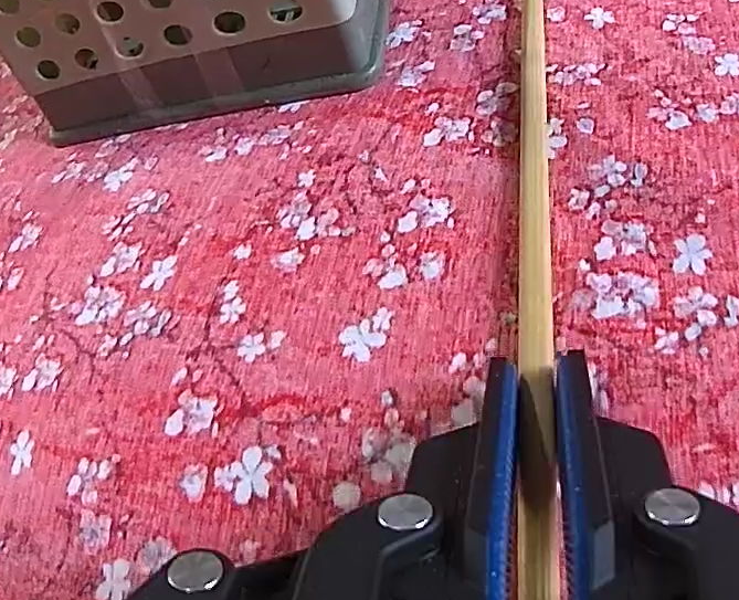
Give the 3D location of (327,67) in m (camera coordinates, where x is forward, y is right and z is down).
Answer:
(0.198, -0.014, -0.069)

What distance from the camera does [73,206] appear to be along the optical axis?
204mm

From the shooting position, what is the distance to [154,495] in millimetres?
141

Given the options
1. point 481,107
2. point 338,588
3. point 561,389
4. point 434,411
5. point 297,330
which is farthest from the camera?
point 481,107

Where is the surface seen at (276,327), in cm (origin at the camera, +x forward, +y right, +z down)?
(15.6, -2.1, 0.7)

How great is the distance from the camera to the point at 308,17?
0.183m

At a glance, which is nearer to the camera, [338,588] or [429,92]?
[338,588]

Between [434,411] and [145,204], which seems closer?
[434,411]

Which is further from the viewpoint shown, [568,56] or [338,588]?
[568,56]

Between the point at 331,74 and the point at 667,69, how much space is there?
100 millimetres

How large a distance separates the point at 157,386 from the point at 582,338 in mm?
97

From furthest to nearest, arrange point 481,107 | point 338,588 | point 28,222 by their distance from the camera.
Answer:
point 28,222 > point 481,107 > point 338,588

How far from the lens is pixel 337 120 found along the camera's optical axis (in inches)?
7.55

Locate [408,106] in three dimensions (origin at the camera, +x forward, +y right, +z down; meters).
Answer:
(0.187, 0.010, -0.054)

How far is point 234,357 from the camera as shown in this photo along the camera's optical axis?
0.155m

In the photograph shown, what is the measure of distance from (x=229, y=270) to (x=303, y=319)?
2.7 centimetres

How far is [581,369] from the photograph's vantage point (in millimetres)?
109

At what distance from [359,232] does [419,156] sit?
1.07 inches

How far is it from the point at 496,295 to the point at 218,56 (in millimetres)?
116

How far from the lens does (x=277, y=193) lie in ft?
0.591

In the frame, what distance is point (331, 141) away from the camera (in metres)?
0.186

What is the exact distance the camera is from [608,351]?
0.430 feet
